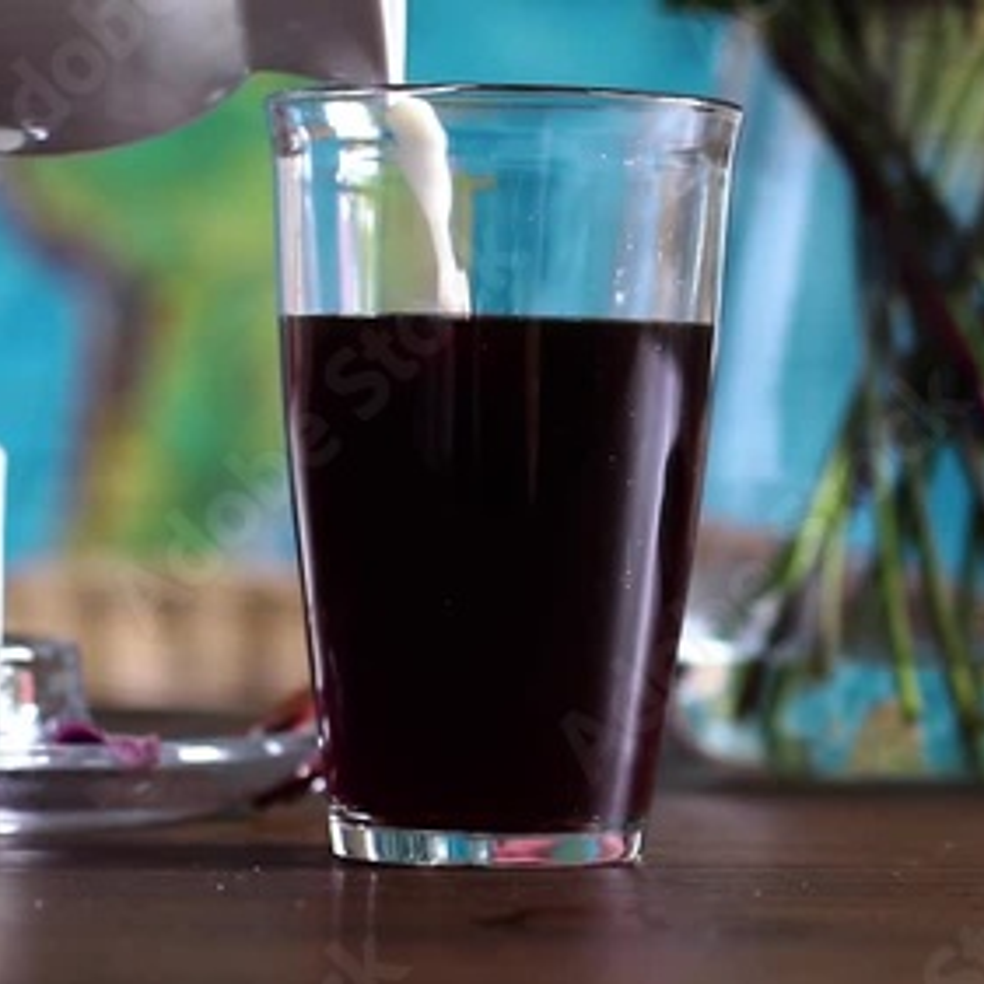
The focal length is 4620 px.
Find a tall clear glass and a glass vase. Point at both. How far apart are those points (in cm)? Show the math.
Tall clear glass: pixel (495, 446), depth ~ 85.1 cm
Glass vase: pixel (968, 477), depth ~ 107.6 cm
Difference in the image plane ~ 9.5 cm
Depth difference = 107.6 - 85.1 = 22.5 cm
Total distance = sqrt(difference in the image plane**2 + depth difference**2) = sqrt(9.5**2 + 22.5**2) = 24.4 cm
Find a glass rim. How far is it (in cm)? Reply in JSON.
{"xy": [499, 92], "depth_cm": 83.9}
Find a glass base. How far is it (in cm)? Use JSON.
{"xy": [477, 845], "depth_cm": 84.4}
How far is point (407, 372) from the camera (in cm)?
85.1
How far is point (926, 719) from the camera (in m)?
1.070
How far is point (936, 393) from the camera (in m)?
1.076
